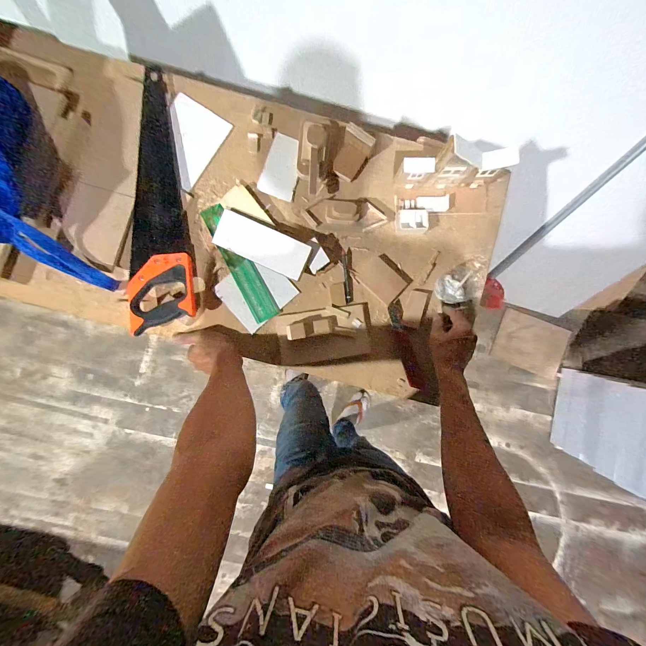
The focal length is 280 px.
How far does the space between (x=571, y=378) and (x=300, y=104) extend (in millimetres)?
1573

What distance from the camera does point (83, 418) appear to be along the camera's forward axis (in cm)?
131.9

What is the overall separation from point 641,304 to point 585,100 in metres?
1.25

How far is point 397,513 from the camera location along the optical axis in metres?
0.35

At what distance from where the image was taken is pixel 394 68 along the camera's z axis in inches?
30.54

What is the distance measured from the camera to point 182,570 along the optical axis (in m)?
0.22

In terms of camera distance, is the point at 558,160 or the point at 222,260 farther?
the point at 558,160

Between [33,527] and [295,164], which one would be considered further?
[33,527]

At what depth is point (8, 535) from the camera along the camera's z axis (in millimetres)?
1282

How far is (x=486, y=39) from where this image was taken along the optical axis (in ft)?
2.37

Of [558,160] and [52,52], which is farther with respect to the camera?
[558,160]

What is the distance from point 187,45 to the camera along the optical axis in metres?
0.78

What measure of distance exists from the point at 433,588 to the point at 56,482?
1.69m

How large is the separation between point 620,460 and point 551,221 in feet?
3.02

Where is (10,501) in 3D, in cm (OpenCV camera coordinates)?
(-145.6, 83.2, 129.5)

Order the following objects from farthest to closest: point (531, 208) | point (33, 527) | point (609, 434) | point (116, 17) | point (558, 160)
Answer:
point (33, 527) > point (609, 434) > point (531, 208) > point (558, 160) > point (116, 17)

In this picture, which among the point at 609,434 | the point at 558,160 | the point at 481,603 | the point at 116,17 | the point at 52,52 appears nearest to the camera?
the point at 481,603

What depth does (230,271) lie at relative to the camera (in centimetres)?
55.5

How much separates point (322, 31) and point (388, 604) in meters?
1.15

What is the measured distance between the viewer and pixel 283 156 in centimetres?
56.0

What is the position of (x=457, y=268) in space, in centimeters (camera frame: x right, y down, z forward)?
(28.4, -11.5, 58.7)

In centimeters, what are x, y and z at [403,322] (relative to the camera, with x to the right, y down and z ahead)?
(16.5, -0.2, 56.9)

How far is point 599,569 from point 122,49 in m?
2.78
